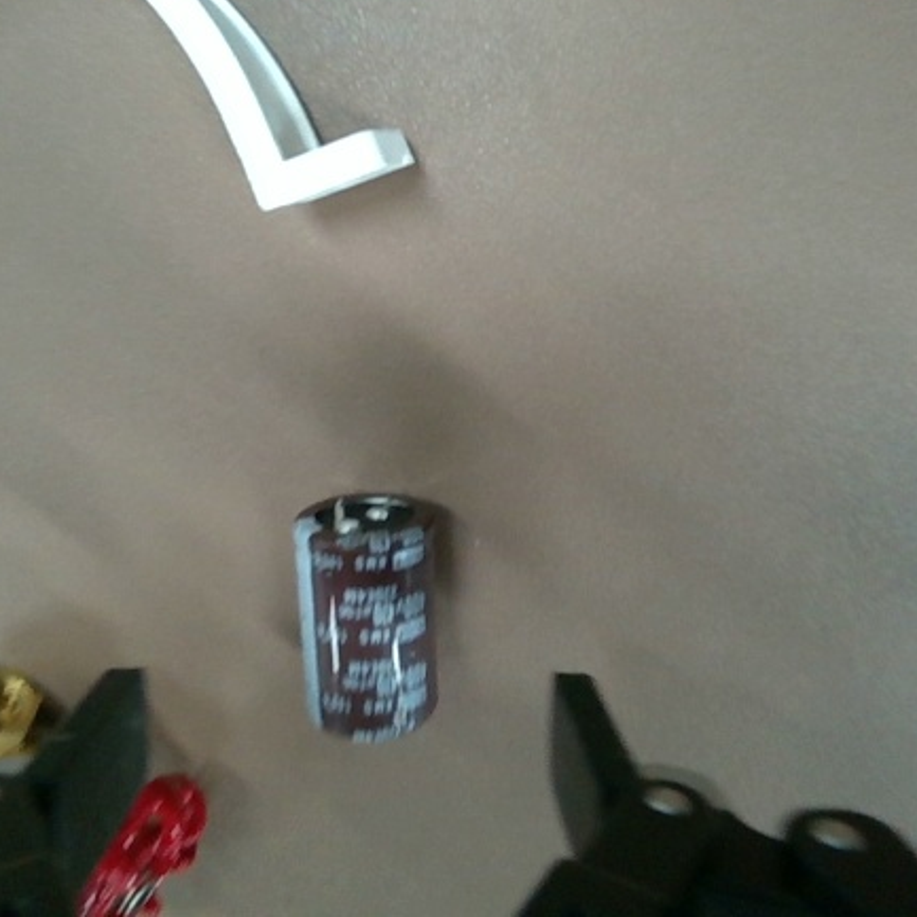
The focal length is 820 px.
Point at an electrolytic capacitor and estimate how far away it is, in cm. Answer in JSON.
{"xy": [371, 615], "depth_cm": 16.8}
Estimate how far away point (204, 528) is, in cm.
20.0
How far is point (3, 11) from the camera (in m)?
0.177
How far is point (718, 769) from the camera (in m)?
0.194
